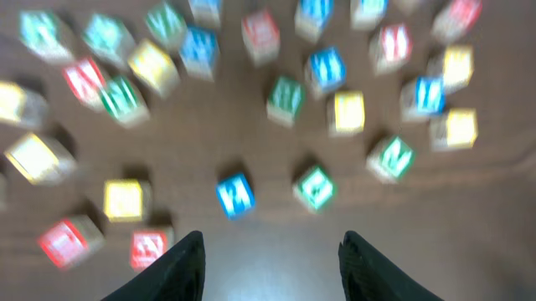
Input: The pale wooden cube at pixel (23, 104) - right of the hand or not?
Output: no
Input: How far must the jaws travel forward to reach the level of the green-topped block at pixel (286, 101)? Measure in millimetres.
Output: approximately 187 mm
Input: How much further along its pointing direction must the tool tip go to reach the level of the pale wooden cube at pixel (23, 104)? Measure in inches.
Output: approximately 6.6 in
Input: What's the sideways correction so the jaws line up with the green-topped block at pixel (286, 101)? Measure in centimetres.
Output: 1.6 cm right
